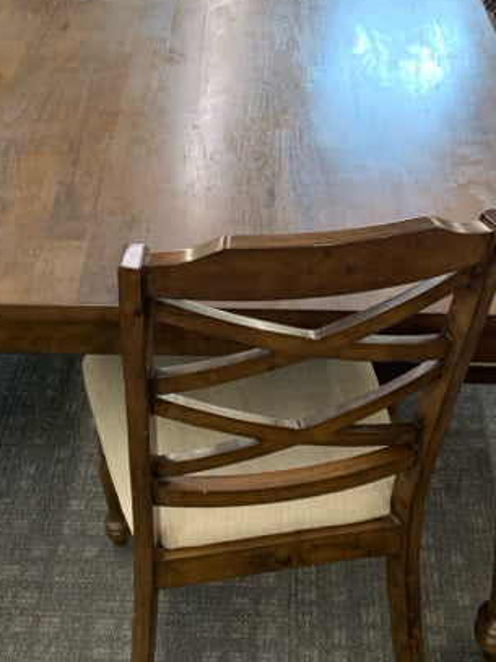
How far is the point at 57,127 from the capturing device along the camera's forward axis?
1787 mm

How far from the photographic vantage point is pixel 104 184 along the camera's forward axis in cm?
165

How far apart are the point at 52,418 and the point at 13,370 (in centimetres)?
19

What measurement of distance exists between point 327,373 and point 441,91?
54 cm

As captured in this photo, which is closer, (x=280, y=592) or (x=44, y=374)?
(x=280, y=592)

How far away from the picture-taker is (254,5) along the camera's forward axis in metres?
2.20

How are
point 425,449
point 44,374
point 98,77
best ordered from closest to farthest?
point 425,449 < point 98,77 < point 44,374

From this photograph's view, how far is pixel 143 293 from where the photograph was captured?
1.15 m

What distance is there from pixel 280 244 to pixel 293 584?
1.09 metres

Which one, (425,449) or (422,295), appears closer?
(422,295)

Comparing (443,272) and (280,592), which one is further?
(280,592)

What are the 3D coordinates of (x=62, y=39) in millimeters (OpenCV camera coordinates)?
(-348, -548, 2054)

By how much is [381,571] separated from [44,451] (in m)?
0.72

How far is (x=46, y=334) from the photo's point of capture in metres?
1.51

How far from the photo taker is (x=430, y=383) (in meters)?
1.40

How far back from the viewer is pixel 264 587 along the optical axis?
6.75 feet

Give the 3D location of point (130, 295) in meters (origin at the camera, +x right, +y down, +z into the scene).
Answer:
(-0.12, -0.04, 1.15)

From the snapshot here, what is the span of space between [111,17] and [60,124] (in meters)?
0.45

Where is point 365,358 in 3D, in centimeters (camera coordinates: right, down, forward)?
(14, 3, 131)

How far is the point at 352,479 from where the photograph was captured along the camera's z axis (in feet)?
4.91

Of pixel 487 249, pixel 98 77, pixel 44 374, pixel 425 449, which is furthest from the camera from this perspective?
pixel 44 374

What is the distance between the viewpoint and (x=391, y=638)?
1.95 m

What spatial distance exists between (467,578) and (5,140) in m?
1.14
